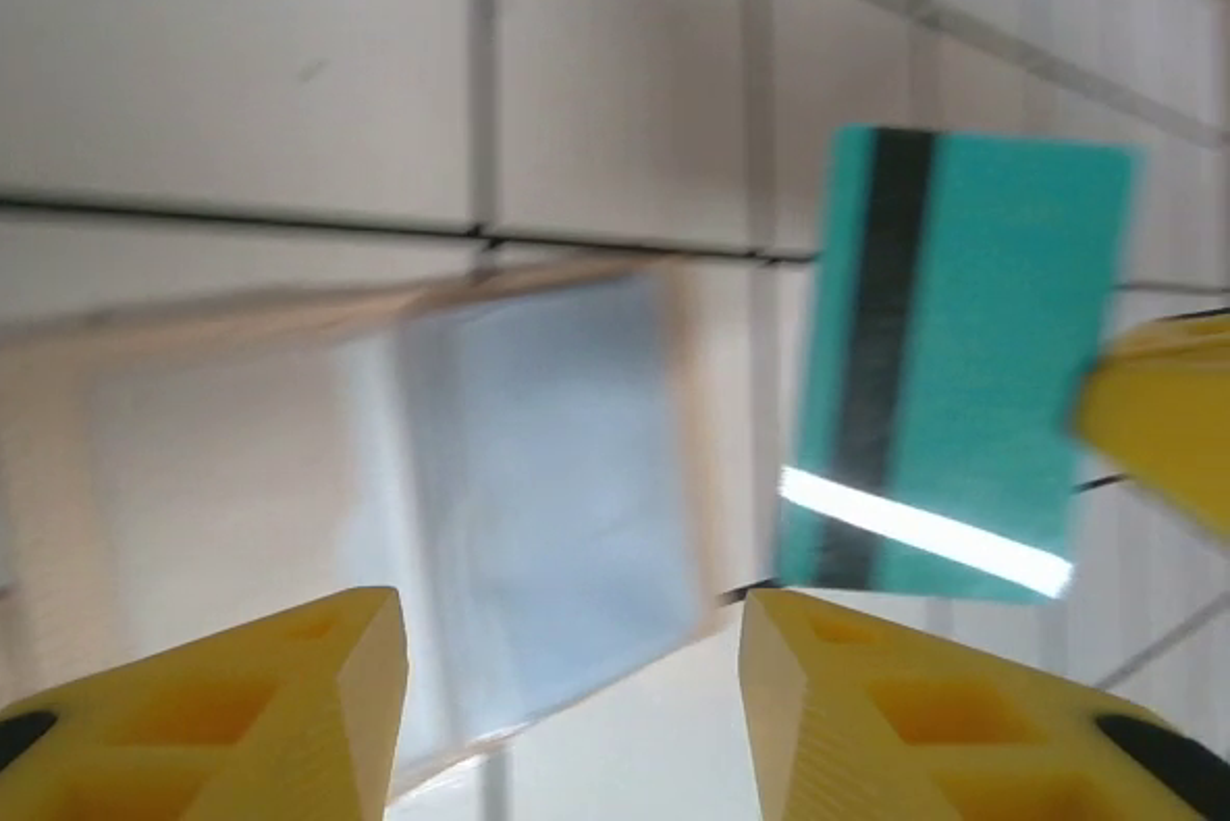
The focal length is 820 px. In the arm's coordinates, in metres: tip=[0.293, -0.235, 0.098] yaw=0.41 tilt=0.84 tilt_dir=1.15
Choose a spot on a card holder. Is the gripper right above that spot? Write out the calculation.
Card holder: at (212, 468)
Going straight down, the gripper lands at: (303, 527)
Gap right in the image ≈ -0.017 m
Gap up in the image ≈ 0.012 m
Image right, in the arm's axes = (cos(yaw), sin(yaw)) = (cos(0.41), sin(0.41)) = (0.917, 0.399)
Image up, in the arm's axes = (-sin(yaw), cos(yaw)) = (-0.399, 0.917)
Move = gap right · image right + gap up · image up = -0.017 · (0.917, 0.399) + 0.012 · (-0.399, 0.917) = (-0.020, 0.004) m
New position = tip + move = (0.293, -0.235) + (-0.020, 0.004) = (0.273, -0.231) m
Length of the move = √((-0.020)² + 0.004²) = 0.02040 m
Lined up (within 0.02 m)? 0.02040 ≥ 0.02, so no
